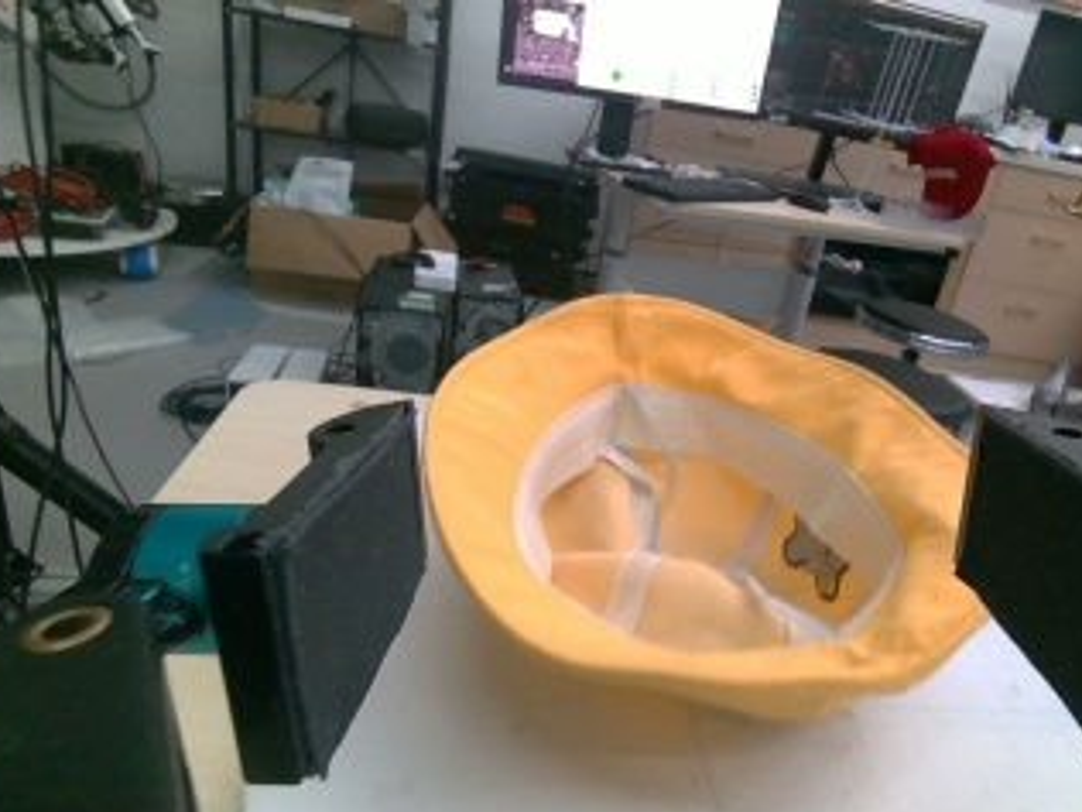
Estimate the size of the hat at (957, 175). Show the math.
Real size: about 20.1 cm
Edge pixels: (938, 127), (971, 210)
Size in pixels = sqrt((971 - 938)^2 + (210 - 127)^2) = 89 px
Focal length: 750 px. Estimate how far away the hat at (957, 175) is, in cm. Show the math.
Depth = focal length * real size / size in pixels = 750 * 20.1 / 89 = 169.4 cm
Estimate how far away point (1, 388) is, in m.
1.604
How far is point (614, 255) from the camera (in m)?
1.858
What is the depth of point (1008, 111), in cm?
296.2
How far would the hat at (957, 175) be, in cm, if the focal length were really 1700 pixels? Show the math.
Depth = focal length * real size / size in pixels = 1700 * 20.1 / 89 = 383.9 cm
